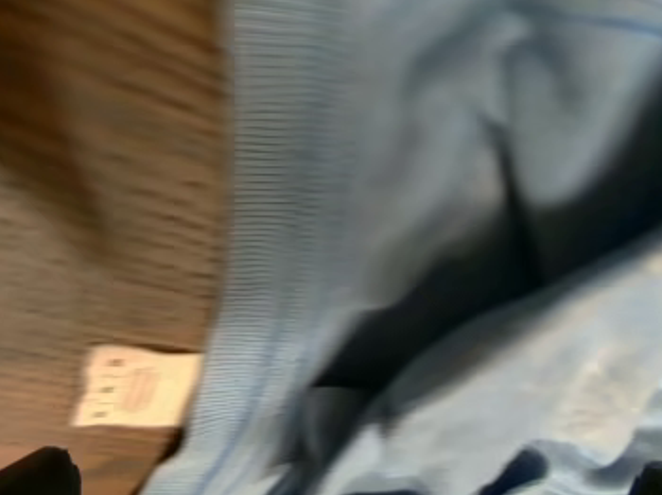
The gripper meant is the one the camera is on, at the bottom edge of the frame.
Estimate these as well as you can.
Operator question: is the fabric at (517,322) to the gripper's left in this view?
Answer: Nope
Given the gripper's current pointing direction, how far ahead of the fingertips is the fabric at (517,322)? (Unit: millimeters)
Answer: 25 mm
